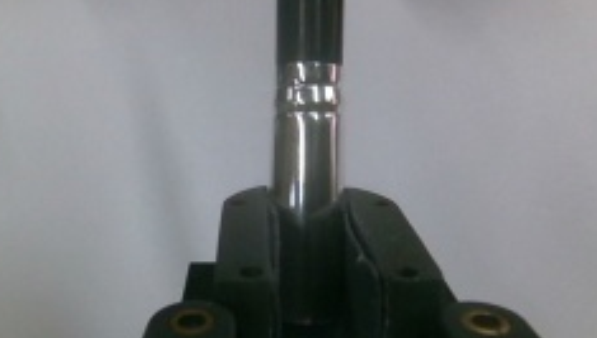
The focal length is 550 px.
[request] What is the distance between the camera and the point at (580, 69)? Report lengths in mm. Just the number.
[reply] 270
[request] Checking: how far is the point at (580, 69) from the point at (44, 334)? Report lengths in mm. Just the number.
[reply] 259
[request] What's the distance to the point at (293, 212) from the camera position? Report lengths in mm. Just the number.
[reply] 89
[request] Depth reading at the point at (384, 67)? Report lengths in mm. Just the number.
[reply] 264
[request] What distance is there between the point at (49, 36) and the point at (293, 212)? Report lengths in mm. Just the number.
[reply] 225
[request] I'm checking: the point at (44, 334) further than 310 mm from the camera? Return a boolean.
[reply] False
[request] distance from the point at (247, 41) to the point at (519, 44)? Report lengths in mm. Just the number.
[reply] 130
